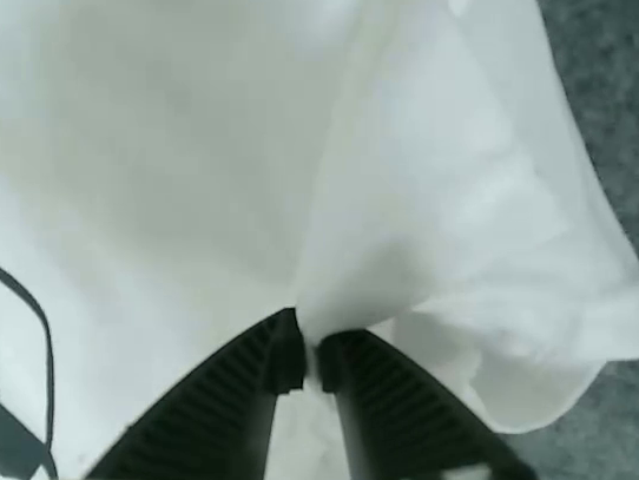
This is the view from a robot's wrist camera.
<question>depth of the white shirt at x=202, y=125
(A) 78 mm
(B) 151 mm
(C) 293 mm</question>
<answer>B</answer>
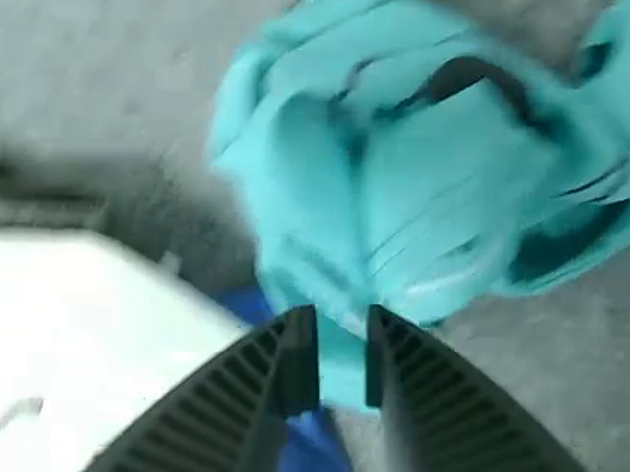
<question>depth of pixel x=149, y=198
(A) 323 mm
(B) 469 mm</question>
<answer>A</answer>
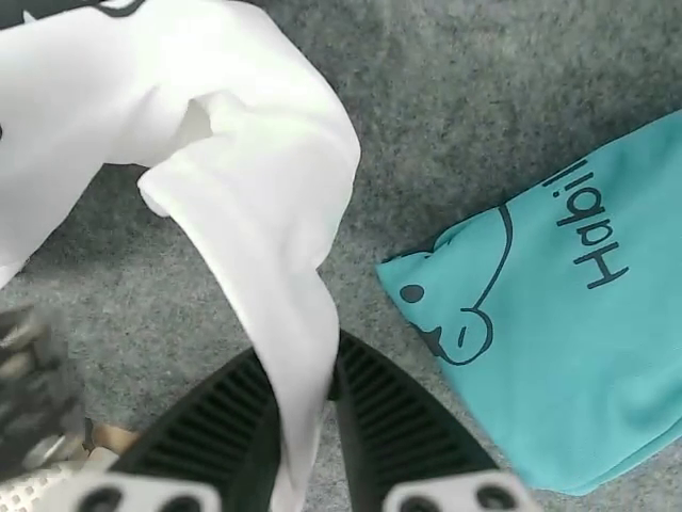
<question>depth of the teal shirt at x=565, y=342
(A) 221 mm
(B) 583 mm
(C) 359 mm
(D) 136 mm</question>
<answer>A</answer>
